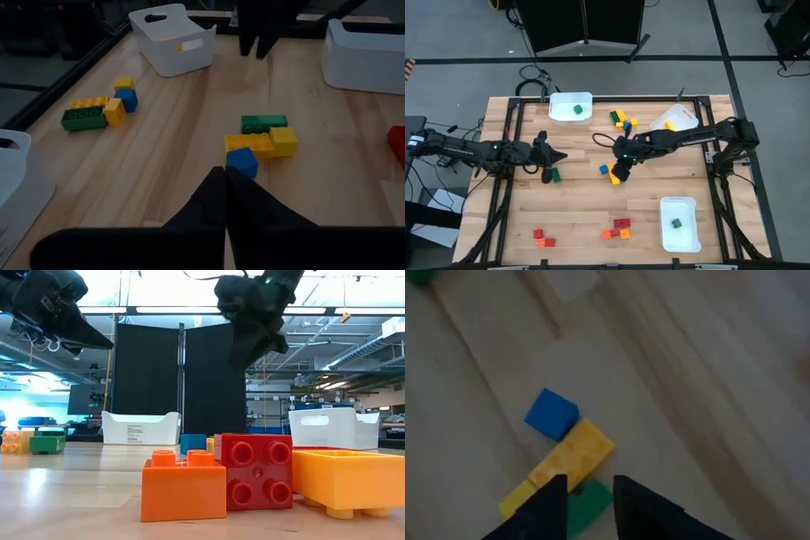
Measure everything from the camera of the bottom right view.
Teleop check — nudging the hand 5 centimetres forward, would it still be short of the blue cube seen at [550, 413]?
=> Yes.
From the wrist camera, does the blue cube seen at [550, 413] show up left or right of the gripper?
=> left
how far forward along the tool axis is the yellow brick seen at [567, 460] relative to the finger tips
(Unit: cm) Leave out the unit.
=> 10.4
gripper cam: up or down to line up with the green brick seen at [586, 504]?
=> down
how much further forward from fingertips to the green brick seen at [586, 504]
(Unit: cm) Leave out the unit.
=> 7.9
